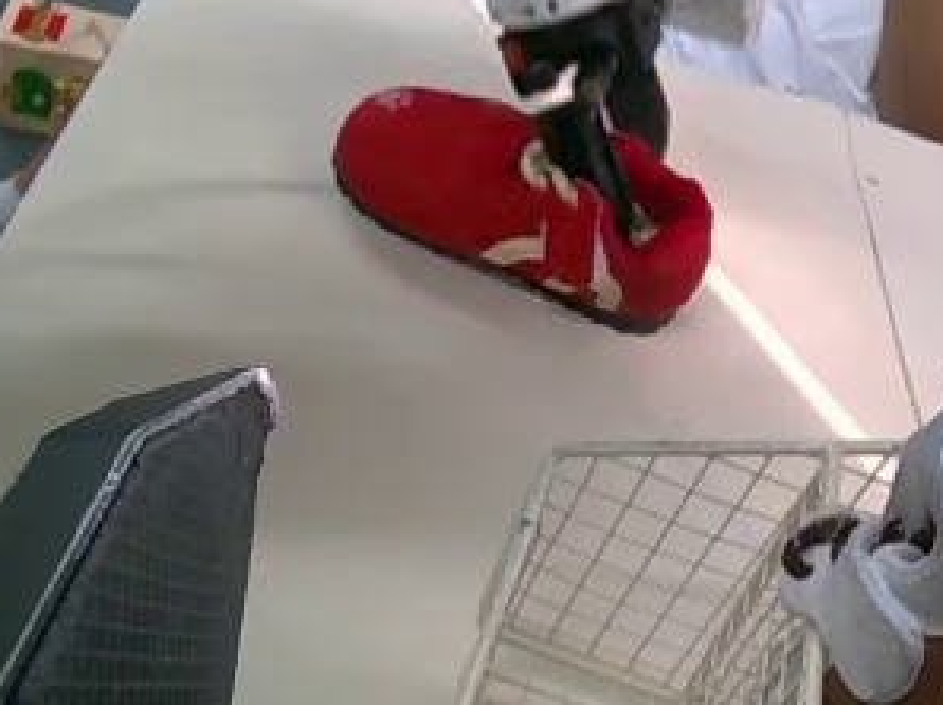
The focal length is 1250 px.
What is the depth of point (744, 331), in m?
0.552
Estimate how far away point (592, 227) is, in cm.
49.9
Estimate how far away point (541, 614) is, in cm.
41.0
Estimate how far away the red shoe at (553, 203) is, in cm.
51.4
